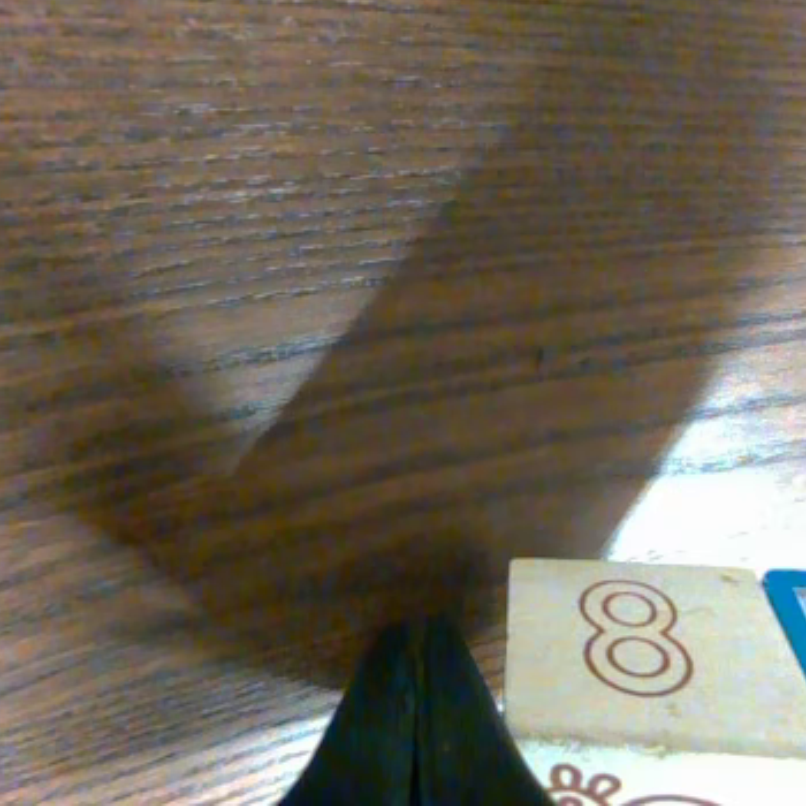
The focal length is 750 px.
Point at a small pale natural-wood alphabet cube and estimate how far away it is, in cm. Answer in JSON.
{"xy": [662, 710], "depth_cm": 7.5}
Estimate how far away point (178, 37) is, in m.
0.067
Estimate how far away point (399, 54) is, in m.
0.077
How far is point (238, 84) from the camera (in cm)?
7.0
